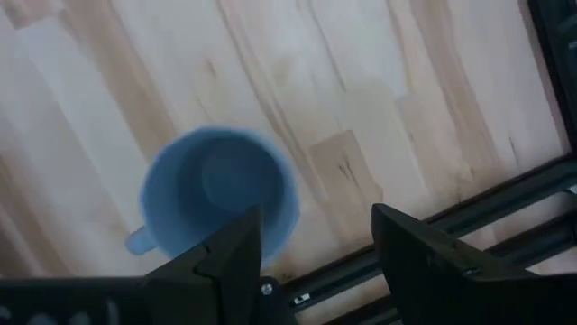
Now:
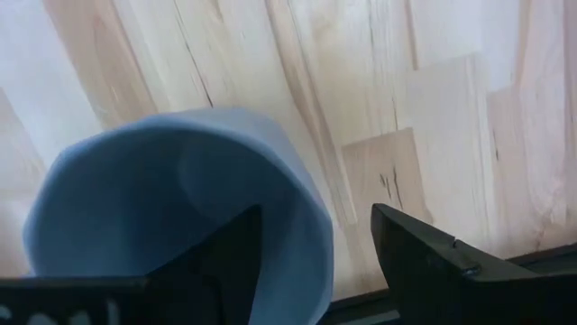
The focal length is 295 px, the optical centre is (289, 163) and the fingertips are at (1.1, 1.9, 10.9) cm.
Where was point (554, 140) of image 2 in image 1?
[446, 123]
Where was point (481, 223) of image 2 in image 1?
[416, 186]
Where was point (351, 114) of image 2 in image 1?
[309, 126]
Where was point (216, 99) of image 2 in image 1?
[216, 121]
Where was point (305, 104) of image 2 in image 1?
[277, 123]
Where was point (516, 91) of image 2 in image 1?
[412, 97]
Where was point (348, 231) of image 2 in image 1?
[324, 207]
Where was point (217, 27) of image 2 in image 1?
[212, 81]
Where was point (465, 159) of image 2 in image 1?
[392, 144]
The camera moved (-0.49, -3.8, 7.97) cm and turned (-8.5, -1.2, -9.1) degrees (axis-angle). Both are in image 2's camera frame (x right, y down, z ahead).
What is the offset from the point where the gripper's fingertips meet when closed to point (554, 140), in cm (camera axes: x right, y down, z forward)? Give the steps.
Match in image 1: (446, 123)
Lens distortion: small
Corrected for the turn = (446, 123) rotated by (8.5, 1.2, 9.1) degrees = (466, 104)
Parallax in x = 466 - 554 = -88 px
Pixels from centre = 466 - 289 = 177 px
Depth = (focal length * move right - pixels from centre * move ahead) / parallax = (295 * (-0.49) - 177 * 7.97) / (-88) = (-144.55 - 1410.69) / (-88) = -1555.24 / (-88) = 17.7 cm
Right of the camera ≈ 16.2 cm
Down from the camera ≈ -1.4 cm
Offset = (right, down, depth) - fingertips = (16.2, -1.4, 17.7) - (1.1, 1.9, 10.9) = (15.1, -3.3, 6.8) cm
Would closing now pinch that exact spot? no
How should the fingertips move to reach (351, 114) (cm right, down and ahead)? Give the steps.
Match in image 1: (309, 126)
Lens distortion: small
Corrected for the turn = (309, 126) rotated by (8.5, 1.2, 9.1) degrees = (325, 85)
Parallax in y = 85 - 114 = -29 px
Pixels from centre = 85 - 163 = -78 px
Depth = (focal length * move down - pixels from centre * move ahead) / parallax = (295 * (-3.8) - (-78) * 7.97) / (-29) = (-1121 - (-621.66)) / (-29) = -499.34 / (-29) = 17.2 cm
Right of the camera = (x - centre x) * depth / focal length = (351 - 289) * 17.2 / 295 = 3.6 cm
Down from the camera = (y - centre y) * depth / focal length = (114 - 163) * 17.2 / 295 = -2.9 cm
Offset = (right, down, depth) - fingertips = (3.6, -2.9, 17.2) - (1.1, 1.9, 10.9) = (2.5, -4.8, 6.3) cm
Would closing now pinch that exact spot? no
